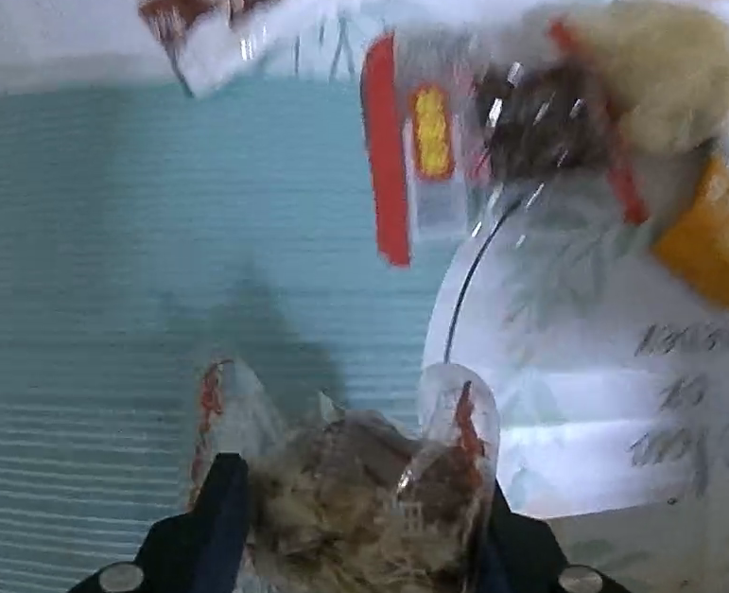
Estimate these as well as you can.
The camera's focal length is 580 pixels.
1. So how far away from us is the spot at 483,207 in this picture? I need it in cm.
From the viewpoint of this photo, the spot at 483,207 is 18.2 cm away.
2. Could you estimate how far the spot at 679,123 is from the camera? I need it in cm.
Looking through the camera, the spot at 679,123 is about 16.7 cm away.
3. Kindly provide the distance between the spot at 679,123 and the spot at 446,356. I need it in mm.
distance from the spot at 679,123 to the spot at 446,356 is roughly 110 mm
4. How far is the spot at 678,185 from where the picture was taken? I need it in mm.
Along the camera's viewing axis, the spot at 678,185 is 192 mm out.
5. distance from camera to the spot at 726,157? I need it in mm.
In this image, the depth of the spot at 726,157 is roughly 176 mm.
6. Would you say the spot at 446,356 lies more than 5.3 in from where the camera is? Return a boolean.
true
